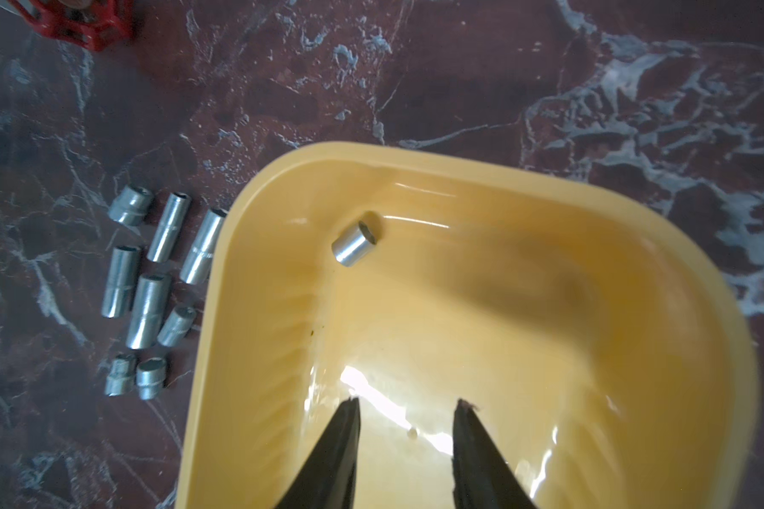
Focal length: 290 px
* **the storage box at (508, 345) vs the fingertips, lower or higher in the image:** Higher.
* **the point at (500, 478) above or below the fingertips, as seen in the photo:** Below.
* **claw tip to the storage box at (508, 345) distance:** 7cm.
